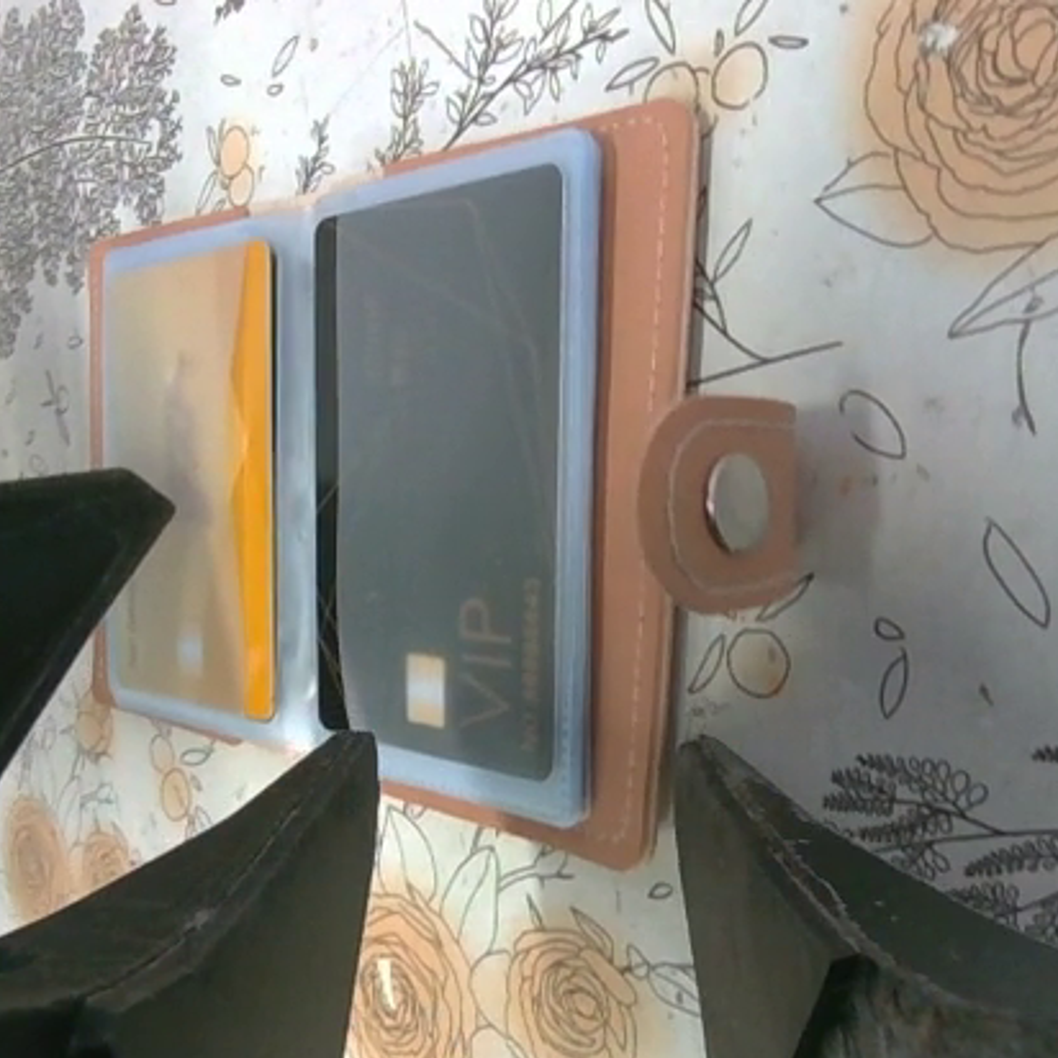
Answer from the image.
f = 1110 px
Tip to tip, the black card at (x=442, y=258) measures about 8.6 cm.
